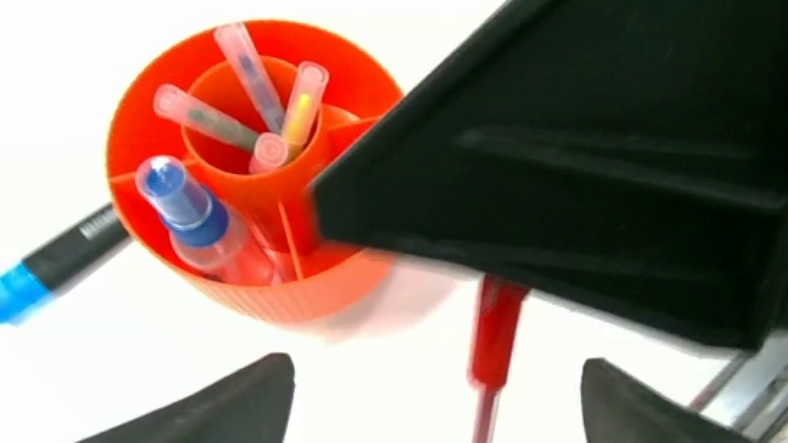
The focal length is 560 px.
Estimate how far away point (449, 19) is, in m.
0.413
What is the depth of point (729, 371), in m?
0.364
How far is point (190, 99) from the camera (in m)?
0.234
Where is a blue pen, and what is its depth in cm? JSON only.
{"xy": [49, 271], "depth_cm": 32.2}
